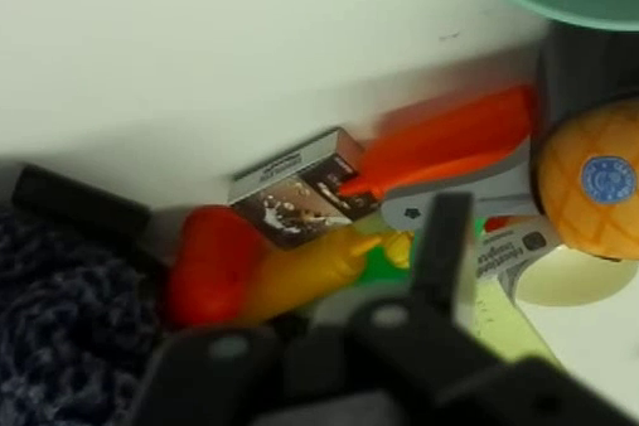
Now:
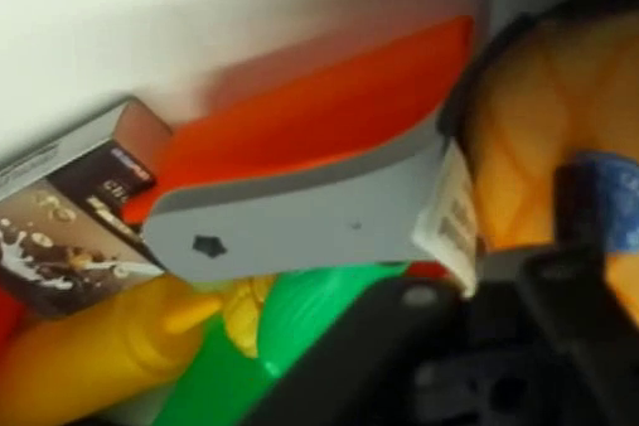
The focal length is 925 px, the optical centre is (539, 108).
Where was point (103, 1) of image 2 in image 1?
[330, 80]
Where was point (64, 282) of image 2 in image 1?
[296, 229]
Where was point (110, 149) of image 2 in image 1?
[334, 157]
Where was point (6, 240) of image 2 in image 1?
[269, 206]
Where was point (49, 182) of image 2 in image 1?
[298, 175]
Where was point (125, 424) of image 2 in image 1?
[307, 314]
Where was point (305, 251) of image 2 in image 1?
hidden
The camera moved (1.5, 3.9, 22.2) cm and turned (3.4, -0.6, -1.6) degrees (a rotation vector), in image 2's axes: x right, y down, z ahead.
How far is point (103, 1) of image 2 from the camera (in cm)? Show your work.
In image 1: (330, 80)
Lens distortion: small
Without the rotation = (330, 80) rotated by (-3.4, 0.6, 1.6) degrees = (340, 129)
Parallax in x = 340 − 103 = 237 px
Pixels from centre = 340 − 539 = -199 px
Depth = (focal length × move right − pixels from centre × move ahead) ÷ parallax = (925 × 1.5 − (-199) × 22.2) ÷ 237 = (1387.5 − (-4417.8)) ÷ 237 = 5805.3 ÷ 237 = 24.5 cm
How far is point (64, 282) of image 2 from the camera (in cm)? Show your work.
In image 1: (296, 229)
Lens distortion: small
Without the rotation = (296, 229) rotated by (-3.4, 0.6, 1.6) degrees = (300, 278)
Parallax in x = 300 − 64 = 236 px
Pixels from centre = 300 − 539 = -239 px
Depth = (focal length × move right − pixels from centre × move ahead) ÷ parallax = (925 × 1.5 − (-239) × 22.2) ÷ 236 = (1387.5 − (-5305.8)) ÷ 236 = 6693.3 ÷ 236 = 28.4 cm
